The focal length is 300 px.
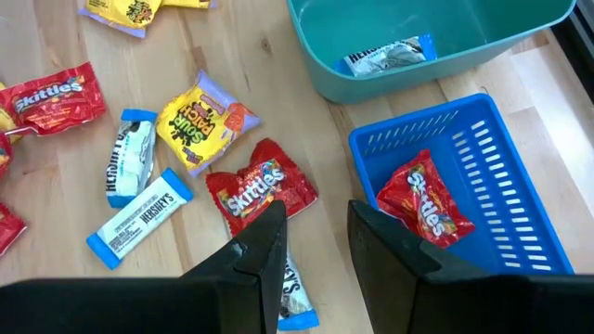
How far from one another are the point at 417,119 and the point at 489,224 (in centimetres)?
11.2

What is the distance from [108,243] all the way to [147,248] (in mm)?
30

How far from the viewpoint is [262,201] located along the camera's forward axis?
245 millimetres

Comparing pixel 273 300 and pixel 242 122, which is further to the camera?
pixel 242 122

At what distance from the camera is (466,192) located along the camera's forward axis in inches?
10.19

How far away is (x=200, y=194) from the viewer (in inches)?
10.48

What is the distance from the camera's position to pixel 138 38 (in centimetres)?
29.9

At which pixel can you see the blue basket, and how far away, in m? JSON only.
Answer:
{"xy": [502, 176], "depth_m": 0.226}

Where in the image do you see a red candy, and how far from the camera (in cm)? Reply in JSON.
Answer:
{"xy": [427, 209], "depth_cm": 24.9}

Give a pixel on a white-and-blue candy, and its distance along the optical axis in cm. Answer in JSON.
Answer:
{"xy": [385, 56], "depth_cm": 26.6}

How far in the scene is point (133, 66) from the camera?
29.3 centimetres

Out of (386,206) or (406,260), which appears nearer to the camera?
(406,260)

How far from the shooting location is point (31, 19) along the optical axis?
0.304 m

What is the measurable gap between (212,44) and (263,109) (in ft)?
0.286

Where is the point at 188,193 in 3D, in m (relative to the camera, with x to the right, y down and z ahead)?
(-0.091, 0.023, 0.258)

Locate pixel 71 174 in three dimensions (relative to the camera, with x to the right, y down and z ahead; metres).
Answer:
(-0.202, 0.008, 0.271)

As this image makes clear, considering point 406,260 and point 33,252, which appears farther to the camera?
point 33,252

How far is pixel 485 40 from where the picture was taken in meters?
0.287

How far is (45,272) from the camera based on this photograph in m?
0.253

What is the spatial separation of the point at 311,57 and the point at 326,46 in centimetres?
9.5
